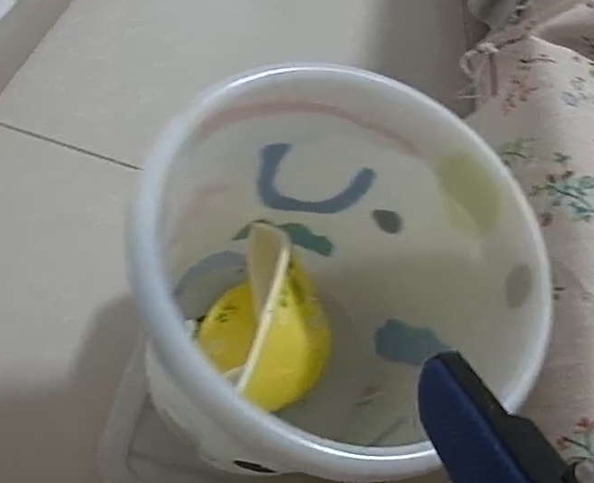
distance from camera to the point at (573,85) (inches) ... 11.7
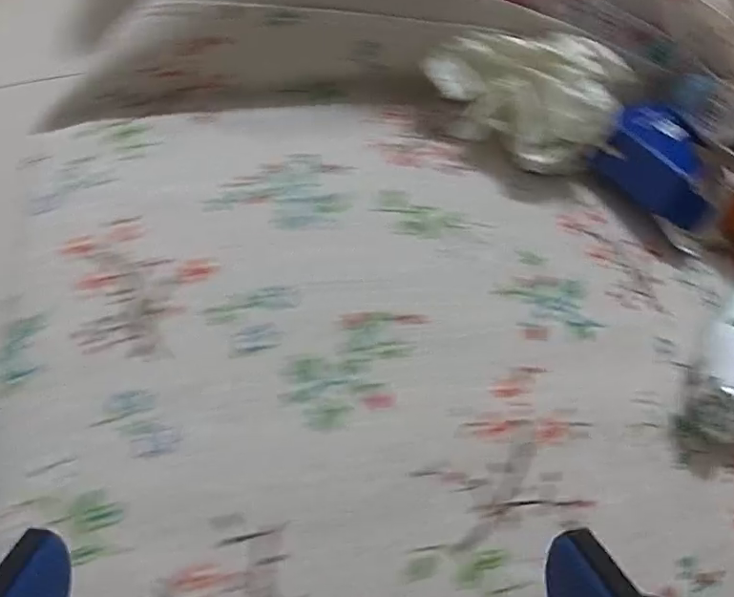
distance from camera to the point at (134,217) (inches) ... 8.2
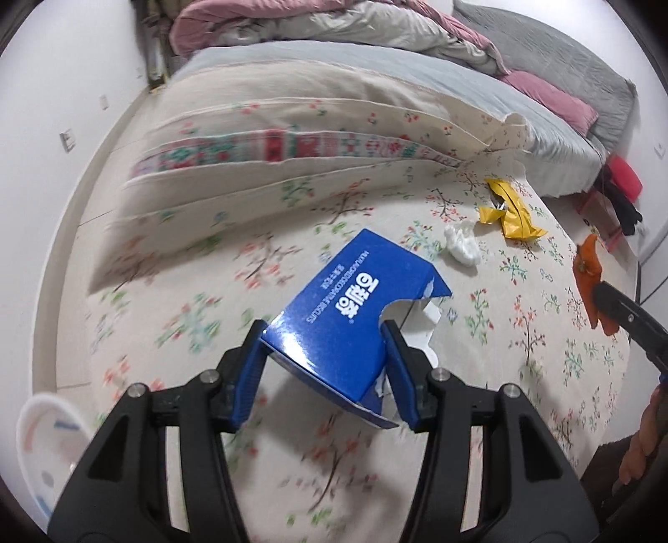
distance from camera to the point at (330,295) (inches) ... 4.6
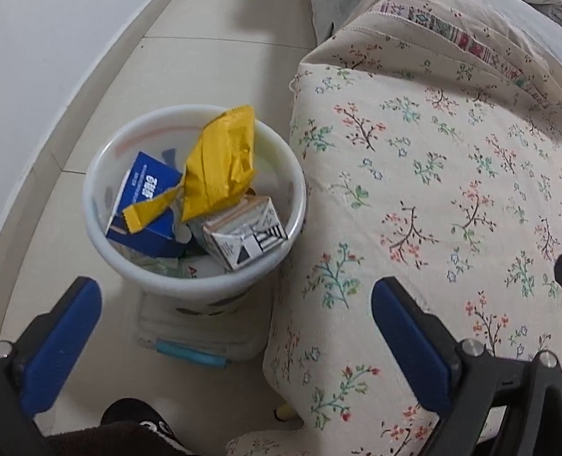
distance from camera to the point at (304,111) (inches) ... 12.0
